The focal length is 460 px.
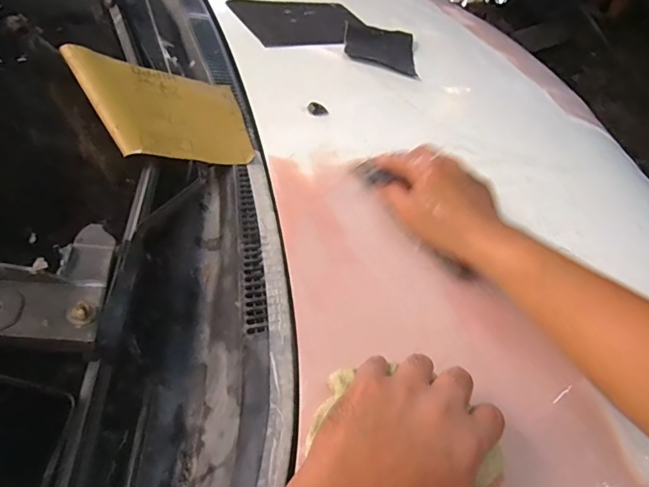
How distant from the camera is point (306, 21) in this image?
2.399 ft

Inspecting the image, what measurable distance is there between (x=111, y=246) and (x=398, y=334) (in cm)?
24.3

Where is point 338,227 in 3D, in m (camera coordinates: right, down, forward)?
(0.014, -0.016, 0.452)

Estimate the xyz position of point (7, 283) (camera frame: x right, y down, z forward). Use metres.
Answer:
(-0.209, 0.026, 0.300)

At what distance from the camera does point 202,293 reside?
15.76 inches

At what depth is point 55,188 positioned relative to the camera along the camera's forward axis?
0.39 metres

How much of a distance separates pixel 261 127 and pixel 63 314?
305mm

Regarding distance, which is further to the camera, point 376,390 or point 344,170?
point 344,170

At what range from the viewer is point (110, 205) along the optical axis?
409mm

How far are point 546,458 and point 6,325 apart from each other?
1.334 ft

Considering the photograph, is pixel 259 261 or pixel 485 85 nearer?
pixel 259 261

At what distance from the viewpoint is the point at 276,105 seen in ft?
1.84

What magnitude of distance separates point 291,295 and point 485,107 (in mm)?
500

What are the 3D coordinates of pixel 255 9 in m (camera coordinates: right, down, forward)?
(-0.109, -0.371, 0.722)

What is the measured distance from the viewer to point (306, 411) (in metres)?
0.33

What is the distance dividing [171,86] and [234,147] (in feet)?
0.34

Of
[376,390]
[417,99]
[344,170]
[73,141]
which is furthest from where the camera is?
[417,99]

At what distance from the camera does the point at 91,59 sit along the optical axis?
0.48 meters

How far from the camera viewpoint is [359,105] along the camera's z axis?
0.60 m

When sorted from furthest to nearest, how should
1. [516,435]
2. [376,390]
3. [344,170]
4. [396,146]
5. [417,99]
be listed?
[417,99] > [396,146] > [344,170] > [516,435] > [376,390]

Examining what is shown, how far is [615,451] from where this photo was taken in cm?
38.6

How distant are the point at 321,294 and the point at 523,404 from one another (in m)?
0.20

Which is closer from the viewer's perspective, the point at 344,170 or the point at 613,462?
the point at 613,462
